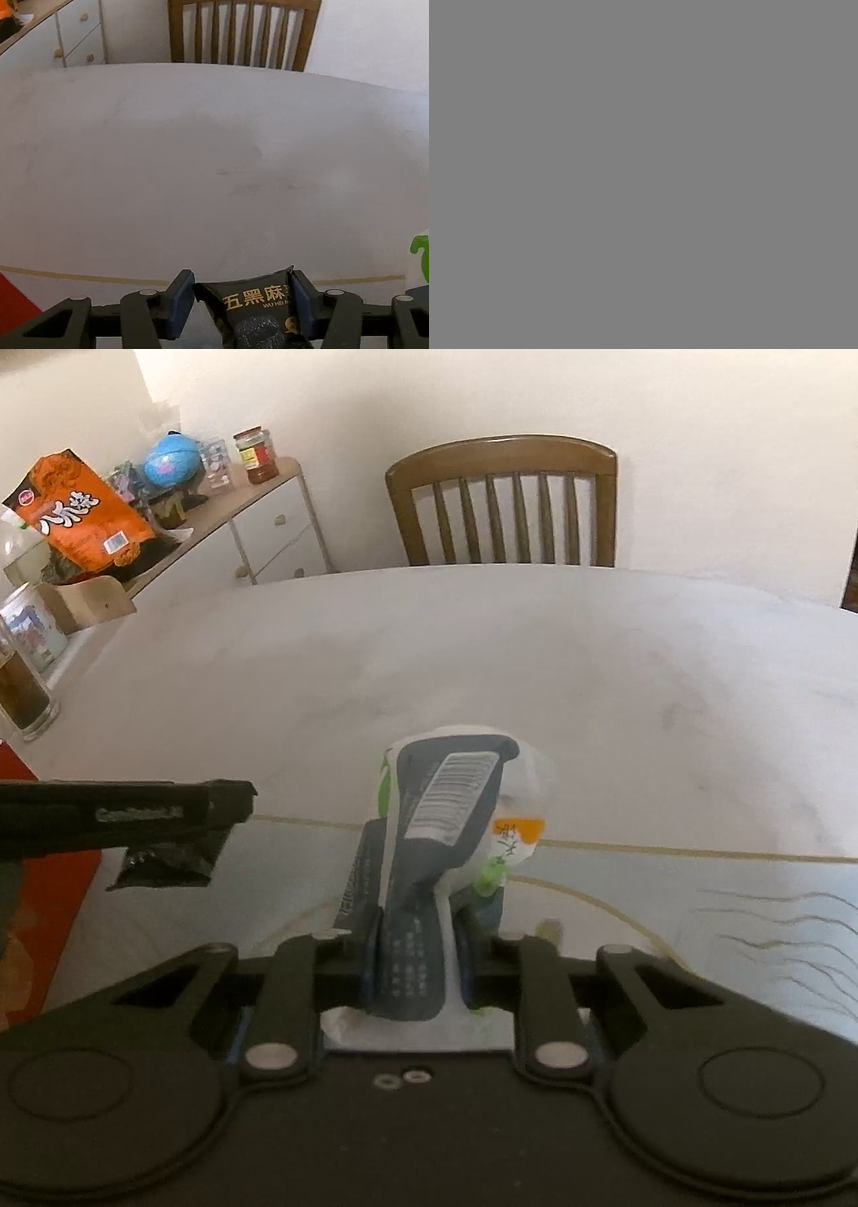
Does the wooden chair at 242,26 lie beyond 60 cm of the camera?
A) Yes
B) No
A

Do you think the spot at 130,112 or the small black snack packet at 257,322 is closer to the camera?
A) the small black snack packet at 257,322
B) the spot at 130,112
A

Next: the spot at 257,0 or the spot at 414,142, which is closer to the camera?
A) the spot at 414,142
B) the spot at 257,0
A

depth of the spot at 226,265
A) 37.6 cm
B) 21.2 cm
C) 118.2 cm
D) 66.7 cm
B

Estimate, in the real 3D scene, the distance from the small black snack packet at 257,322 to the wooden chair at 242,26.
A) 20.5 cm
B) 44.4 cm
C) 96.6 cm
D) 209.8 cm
C

